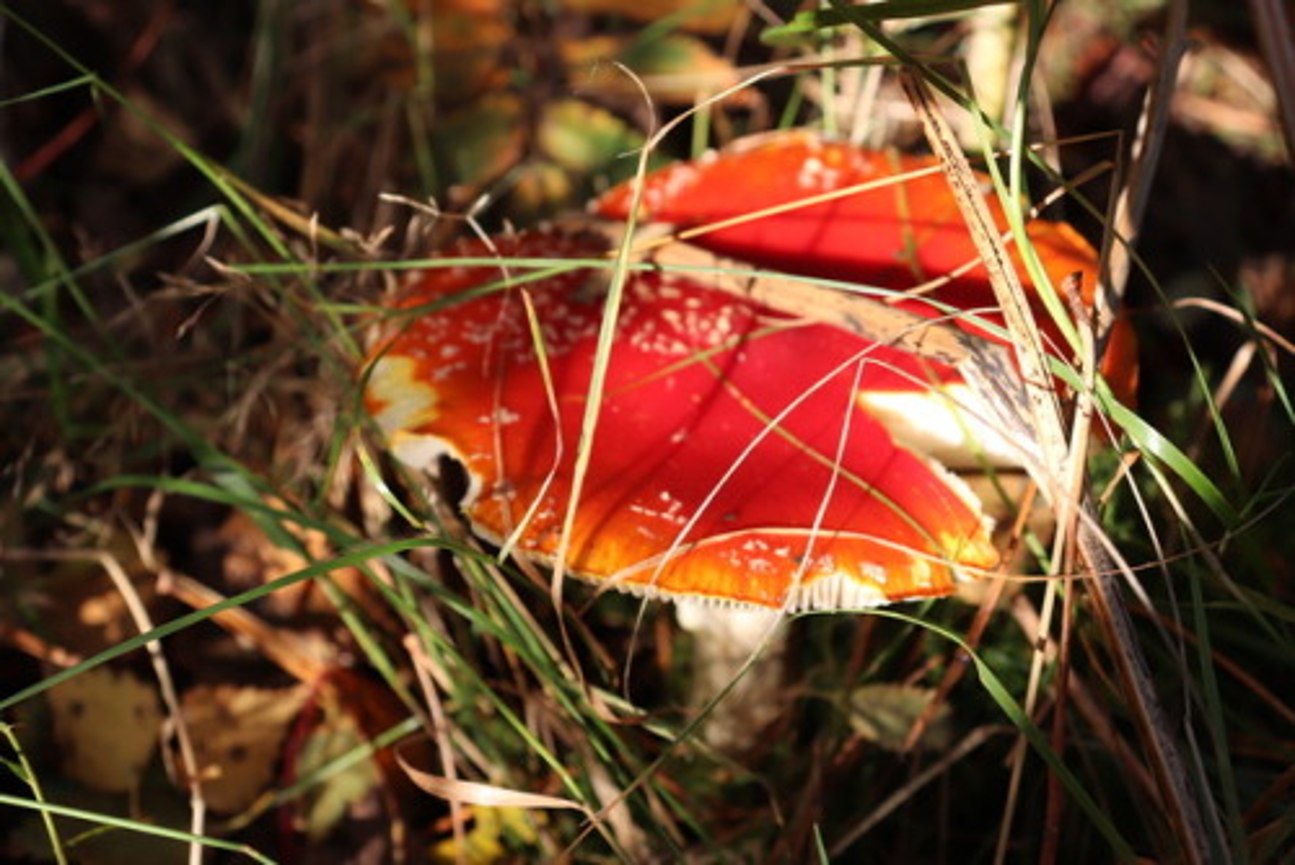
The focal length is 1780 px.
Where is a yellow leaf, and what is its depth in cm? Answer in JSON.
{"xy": [104, 729], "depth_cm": 39.1}
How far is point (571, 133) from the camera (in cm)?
51.5
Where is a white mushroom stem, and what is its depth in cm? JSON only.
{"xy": [734, 669], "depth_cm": 39.5}
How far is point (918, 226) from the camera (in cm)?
37.9
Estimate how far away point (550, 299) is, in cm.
36.7
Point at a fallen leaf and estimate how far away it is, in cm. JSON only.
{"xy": [239, 739], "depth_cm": 40.1}
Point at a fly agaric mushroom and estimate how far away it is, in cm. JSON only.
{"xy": [672, 438], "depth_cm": 33.7}
